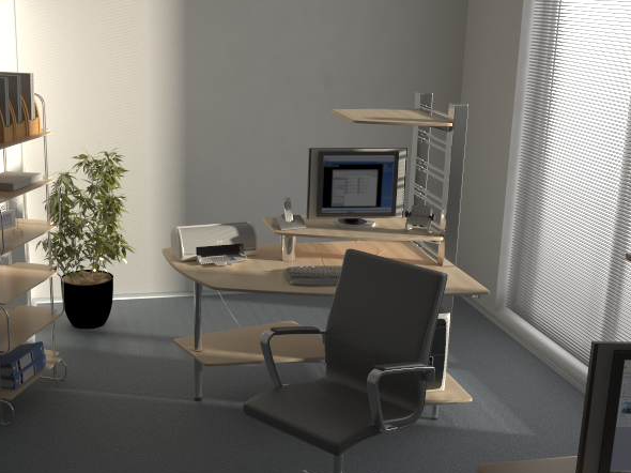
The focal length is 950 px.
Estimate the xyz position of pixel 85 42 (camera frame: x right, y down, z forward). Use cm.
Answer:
(-147, -124, 599)

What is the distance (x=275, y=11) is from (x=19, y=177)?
2.31 m

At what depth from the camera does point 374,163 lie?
4976mm

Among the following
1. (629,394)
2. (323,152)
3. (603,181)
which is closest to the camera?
(629,394)

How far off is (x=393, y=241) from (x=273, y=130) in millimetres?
1489

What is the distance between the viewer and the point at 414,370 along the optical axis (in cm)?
364

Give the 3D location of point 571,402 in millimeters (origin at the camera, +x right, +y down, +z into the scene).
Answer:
(1359, 886, 5153)

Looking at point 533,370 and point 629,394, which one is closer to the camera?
point 629,394

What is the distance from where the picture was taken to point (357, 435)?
11.6 feet

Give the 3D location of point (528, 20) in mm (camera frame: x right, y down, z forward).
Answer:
(1288, -1307, 5880)

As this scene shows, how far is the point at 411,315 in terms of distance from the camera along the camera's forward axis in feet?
12.5

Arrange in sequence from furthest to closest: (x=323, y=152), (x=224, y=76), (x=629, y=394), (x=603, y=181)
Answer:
(x=224, y=76) → (x=603, y=181) → (x=323, y=152) → (x=629, y=394)

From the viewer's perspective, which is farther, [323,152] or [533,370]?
[533,370]

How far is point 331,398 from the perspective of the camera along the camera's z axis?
383cm

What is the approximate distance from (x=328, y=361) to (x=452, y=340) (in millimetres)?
2046

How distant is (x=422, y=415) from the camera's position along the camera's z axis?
4915mm

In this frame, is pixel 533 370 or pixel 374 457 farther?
pixel 533 370

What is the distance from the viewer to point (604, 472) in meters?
2.44

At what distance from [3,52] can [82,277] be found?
145 cm

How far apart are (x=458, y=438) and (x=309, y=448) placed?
0.75m

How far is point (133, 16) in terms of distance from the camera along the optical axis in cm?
603

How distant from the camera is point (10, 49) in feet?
16.7

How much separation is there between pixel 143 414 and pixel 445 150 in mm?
2054
